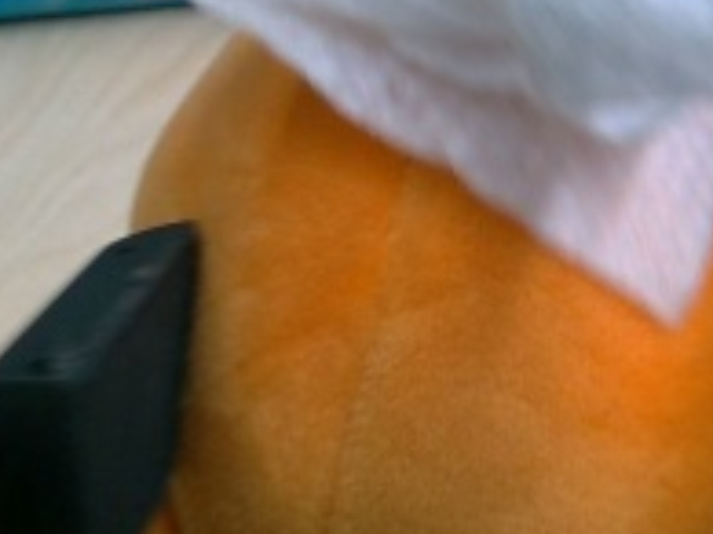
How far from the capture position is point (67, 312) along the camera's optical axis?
75mm

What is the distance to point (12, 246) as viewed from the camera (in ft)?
0.721

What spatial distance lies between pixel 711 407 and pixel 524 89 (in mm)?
40

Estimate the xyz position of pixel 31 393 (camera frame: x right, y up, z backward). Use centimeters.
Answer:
(-2.6, -1.0, -6.5)

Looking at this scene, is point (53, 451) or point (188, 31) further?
point (188, 31)

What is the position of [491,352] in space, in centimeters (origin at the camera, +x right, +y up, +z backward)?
(1.3, -0.8, -7.7)

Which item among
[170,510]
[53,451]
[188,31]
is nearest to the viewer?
[53,451]

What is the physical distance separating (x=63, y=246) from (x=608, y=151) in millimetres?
172

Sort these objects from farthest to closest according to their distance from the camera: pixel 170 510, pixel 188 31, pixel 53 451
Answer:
pixel 188 31 → pixel 170 510 → pixel 53 451

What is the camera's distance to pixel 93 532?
0.069 m

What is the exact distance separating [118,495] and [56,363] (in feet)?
0.047

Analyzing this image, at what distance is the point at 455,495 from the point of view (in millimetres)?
74

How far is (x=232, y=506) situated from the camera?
0.269 ft

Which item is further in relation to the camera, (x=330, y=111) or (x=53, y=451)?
(x=330, y=111)

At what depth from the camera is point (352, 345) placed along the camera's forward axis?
0.080 m

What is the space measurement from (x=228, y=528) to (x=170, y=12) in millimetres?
231

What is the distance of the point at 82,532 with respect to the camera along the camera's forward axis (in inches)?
2.68

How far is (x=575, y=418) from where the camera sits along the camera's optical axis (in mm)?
75

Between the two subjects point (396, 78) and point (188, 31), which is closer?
point (396, 78)

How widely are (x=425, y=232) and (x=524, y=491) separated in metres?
0.027

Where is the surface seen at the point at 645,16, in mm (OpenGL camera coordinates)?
(32, 28, -86)

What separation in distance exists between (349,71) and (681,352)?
0.148ft

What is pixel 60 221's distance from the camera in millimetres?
224
